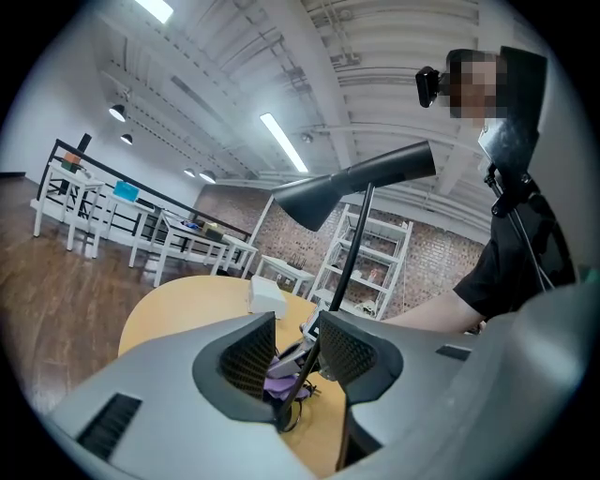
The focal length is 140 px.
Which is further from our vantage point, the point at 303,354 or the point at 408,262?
the point at 408,262

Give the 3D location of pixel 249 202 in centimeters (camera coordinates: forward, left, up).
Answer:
(401.4, 143.5, 108.4)

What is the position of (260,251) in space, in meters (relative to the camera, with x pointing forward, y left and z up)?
(3.332, 0.915, -0.319)

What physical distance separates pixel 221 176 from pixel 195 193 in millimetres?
1240

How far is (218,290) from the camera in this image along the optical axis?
552mm

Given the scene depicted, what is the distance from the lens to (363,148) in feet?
6.394

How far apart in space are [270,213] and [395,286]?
309.0 cm

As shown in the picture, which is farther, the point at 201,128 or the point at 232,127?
the point at 201,128

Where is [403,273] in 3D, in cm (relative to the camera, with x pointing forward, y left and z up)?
(191.4, -167.1, -55.4)

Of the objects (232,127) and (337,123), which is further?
(232,127)

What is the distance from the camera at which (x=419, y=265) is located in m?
1.820

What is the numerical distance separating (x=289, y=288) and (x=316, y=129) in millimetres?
2710

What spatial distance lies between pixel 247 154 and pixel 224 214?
2163 mm

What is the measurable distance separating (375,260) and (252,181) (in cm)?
386.1

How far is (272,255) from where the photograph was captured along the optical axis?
315.2 cm

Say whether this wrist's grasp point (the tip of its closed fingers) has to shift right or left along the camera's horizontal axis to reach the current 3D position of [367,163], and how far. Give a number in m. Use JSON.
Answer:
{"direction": "right", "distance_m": 0.090}

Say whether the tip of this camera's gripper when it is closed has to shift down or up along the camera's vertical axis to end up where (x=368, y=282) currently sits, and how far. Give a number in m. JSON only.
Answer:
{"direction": "down", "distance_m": 0.509}

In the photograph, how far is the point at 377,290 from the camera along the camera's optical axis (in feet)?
6.653

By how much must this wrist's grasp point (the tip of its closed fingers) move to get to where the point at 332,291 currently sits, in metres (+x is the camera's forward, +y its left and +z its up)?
(2.248, -0.588, -0.870)

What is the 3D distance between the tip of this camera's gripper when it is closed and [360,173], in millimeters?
186

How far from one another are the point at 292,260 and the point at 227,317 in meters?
2.515

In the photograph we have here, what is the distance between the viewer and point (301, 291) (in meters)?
2.590

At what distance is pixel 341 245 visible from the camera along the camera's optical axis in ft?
7.871

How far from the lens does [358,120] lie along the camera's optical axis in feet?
4.964

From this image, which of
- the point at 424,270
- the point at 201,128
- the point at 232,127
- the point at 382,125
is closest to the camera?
the point at 382,125

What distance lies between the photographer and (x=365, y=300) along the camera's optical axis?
206.5 centimetres

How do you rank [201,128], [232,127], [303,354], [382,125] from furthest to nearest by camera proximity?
[201,128] → [232,127] → [382,125] → [303,354]
